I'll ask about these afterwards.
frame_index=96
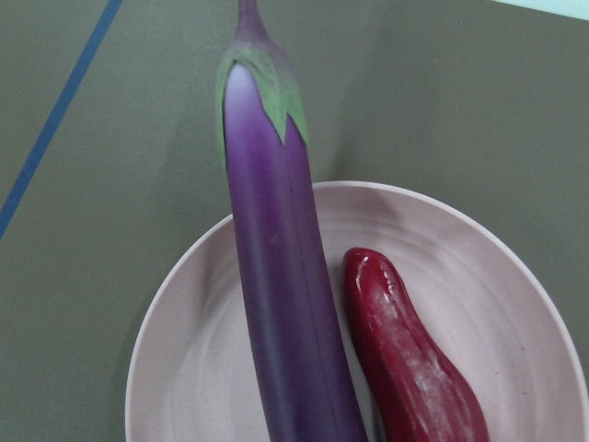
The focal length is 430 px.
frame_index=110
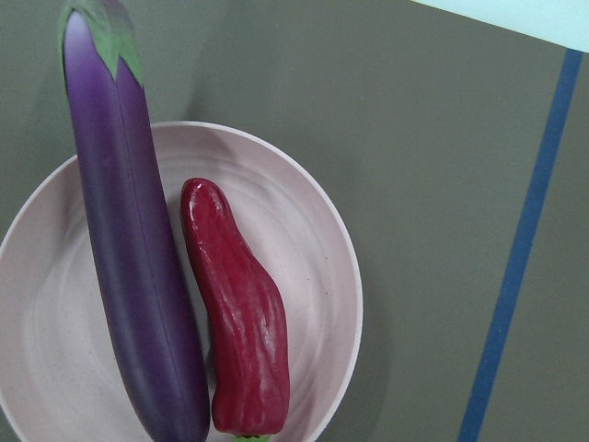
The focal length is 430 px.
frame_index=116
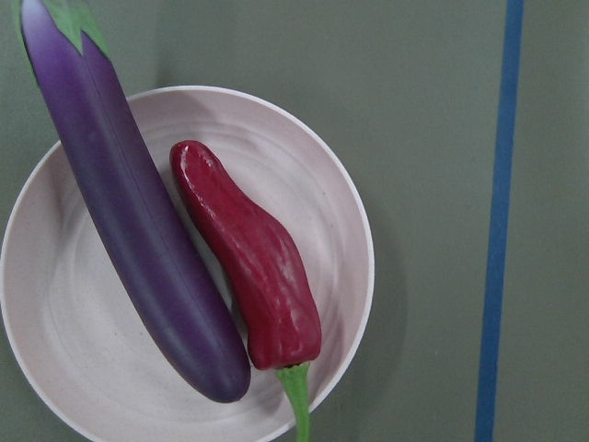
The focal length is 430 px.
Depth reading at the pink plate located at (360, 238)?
approximately 226 mm
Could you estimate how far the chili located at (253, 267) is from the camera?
approximately 213 mm
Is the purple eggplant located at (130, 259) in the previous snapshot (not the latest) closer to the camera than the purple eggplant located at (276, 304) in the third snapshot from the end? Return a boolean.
false
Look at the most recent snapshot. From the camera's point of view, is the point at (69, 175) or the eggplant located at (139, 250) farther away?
the point at (69, 175)
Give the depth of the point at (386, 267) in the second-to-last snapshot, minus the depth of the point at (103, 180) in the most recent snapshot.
44 mm
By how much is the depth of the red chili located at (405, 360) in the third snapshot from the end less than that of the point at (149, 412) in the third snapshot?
55 mm
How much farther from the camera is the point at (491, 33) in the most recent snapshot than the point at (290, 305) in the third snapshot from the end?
94 mm
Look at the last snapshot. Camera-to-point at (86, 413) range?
approximately 221 mm
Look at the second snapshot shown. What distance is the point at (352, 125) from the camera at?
approximately 264 mm
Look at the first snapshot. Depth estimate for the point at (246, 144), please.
approximately 175 mm
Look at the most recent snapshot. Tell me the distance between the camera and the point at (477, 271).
approximately 246 mm
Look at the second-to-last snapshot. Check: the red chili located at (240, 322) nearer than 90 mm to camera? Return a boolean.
false
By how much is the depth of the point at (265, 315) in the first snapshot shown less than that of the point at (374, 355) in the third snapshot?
69 mm
